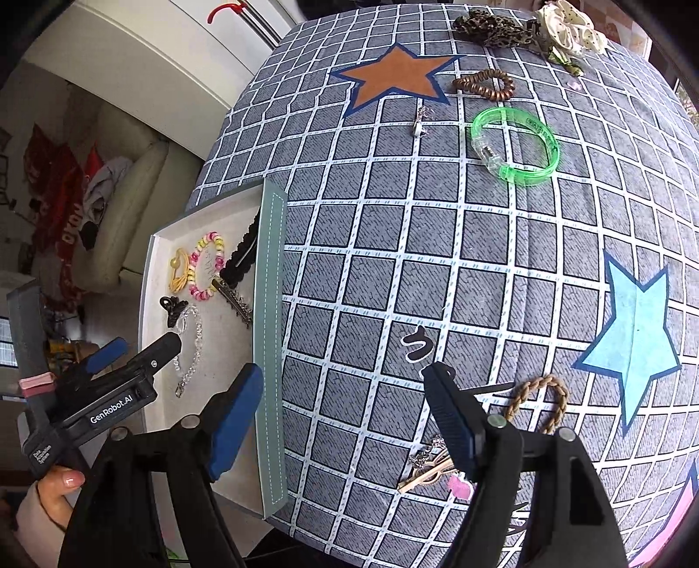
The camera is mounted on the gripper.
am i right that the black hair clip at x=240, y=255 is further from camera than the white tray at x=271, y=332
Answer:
Yes.
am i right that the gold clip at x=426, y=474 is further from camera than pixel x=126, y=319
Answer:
No.
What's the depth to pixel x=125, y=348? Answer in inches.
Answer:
8.6
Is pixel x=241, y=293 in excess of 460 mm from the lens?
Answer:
No.
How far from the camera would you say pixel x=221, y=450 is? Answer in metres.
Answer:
0.069
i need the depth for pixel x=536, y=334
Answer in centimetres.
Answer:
14.2
